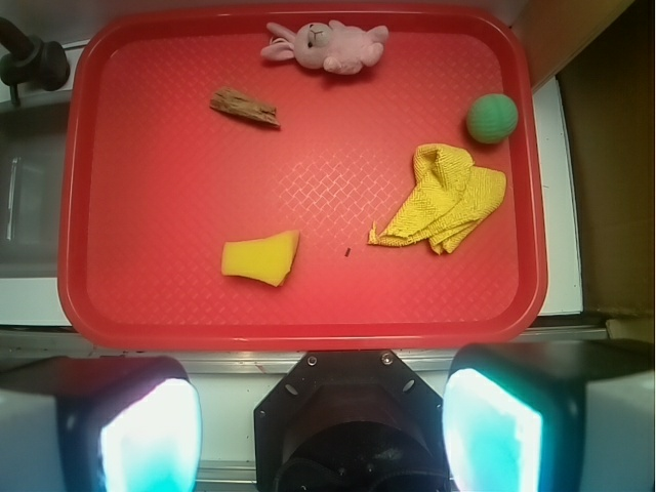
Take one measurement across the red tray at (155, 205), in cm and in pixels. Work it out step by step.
Real size ~ 42.5 cm
Opposite edges: (65, 179), (538, 175)
Apparent size = sqrt((538 - 65)**2 + (179 - 175)**2) = 473 px
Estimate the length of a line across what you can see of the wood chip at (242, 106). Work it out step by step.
Real size ~ 6.4 cm
Opposite edges: (212, 95), (277, 119)
Apparent size = sqrt((277 - 212)**2 + (119 - 95)**2) = 69 px
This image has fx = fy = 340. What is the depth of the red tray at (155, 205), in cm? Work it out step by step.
Distance = focal length * real size / apparent size = 340 * 42.5 / 473 = 30.5 cm
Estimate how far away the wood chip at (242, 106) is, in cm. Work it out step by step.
Distance = focal length * real size / apparent size = 340 * 6.4 / 69 = 31.5 cm
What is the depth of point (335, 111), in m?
0.306
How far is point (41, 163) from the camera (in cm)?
33.2
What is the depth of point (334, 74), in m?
0.308
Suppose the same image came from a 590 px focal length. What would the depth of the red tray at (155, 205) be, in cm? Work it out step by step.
Distance = focal length * real size / apparent size = 590 * 42.5 / 473 = 53.0 cm
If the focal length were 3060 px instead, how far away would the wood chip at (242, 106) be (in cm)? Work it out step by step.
Distance = focal length * real size / apparent size = 3060 * 6.4 / 69 = 283.8 cm
